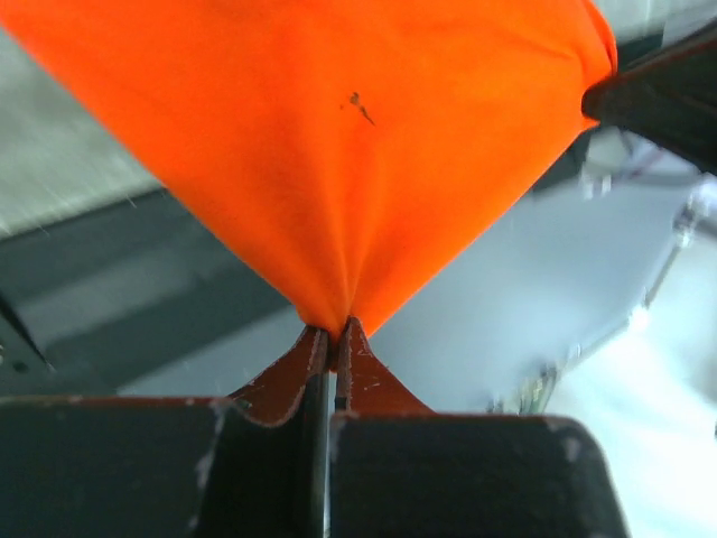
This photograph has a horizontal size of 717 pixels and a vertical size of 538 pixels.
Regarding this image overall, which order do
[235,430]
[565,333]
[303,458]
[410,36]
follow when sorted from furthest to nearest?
[565,333] > [410,36] > [303,458] > [235,430]

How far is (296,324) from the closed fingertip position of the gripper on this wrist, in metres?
0.193

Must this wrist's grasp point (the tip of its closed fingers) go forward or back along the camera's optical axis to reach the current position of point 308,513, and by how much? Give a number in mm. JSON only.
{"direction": "back", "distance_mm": 78}

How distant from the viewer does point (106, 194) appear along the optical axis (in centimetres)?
21.6

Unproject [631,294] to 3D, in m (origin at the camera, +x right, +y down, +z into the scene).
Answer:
(0.460, 0.037, 0.728)

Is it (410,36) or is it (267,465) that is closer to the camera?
(267,465)

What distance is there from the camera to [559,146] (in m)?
0.234

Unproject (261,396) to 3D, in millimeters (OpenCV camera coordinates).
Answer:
(-17, 23, 80)

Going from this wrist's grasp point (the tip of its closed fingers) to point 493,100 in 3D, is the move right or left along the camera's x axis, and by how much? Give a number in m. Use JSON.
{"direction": "right", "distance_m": 0.075}

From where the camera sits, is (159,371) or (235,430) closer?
(235,430)

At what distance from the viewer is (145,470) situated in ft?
0.100

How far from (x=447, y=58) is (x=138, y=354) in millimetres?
248

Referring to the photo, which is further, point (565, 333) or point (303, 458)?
point (565, 333)

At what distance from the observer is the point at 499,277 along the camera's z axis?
18.37 inches

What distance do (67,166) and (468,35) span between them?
0.661 feet

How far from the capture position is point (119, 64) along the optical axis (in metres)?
0.174

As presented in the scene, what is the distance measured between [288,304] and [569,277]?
406 mm

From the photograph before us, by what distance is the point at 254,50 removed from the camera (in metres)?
0.189

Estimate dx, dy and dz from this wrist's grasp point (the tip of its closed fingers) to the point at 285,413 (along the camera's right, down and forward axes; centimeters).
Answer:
(-0.6, 0.5, -7.9)

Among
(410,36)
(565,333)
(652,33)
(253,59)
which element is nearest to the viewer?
(253,59)

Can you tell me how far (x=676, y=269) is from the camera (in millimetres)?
764

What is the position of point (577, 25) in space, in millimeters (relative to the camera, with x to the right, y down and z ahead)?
(104, -117, 205)

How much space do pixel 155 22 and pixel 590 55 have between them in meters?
0.196

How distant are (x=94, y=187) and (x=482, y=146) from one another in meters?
0.192

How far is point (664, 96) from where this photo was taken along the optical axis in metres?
0.187

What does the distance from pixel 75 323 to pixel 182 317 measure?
0.058m

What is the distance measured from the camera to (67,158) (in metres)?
0.198
